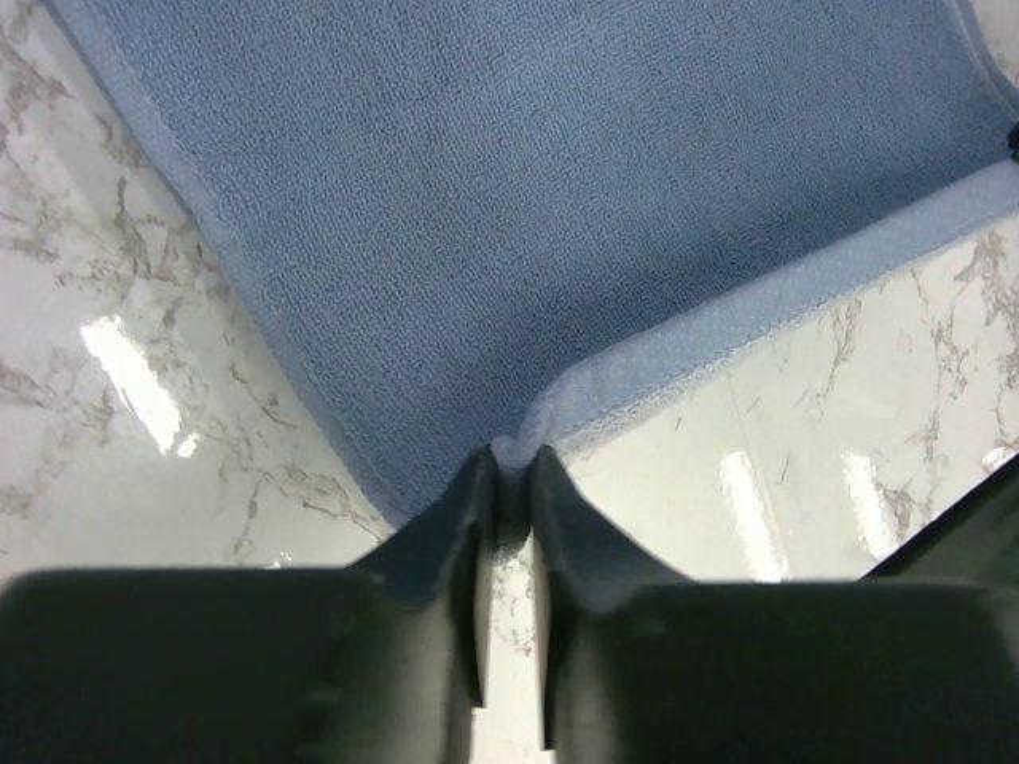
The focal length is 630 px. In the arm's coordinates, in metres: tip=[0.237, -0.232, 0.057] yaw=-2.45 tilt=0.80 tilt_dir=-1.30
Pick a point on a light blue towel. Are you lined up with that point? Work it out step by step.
Light blue towel: at (451, 198)
Where the gripper would land, going straight down: (511, 462)
Gap right in the image: about -0.003 m
Gap up in the image: about 0.065 m
Image right, in the arm's axes = (cos(yaw), sin(yaw)) = (cos(-2.45), sin(-2.45)) = (-0.770, -0.638)
Image up, in the arm's axes = (-sin(yaw), cos(yaw)) = (0.638, -0.770)
Move = gap right * image right + gap up * image up = -0.003 * (-0.770, -0.638) + 0.065 * (0.638, -0.770) = (0.044, -0.048) m
Goal = tip + move = (0.237, -0.232) + (0.044, -0.048) = (0.281, -0.280) m
Length of the move = sqrt(0.044^2 + (-0.048)^2) = 0.065 m
Lined up (within 0.02 m)? 0.065 >= 0.02, so no
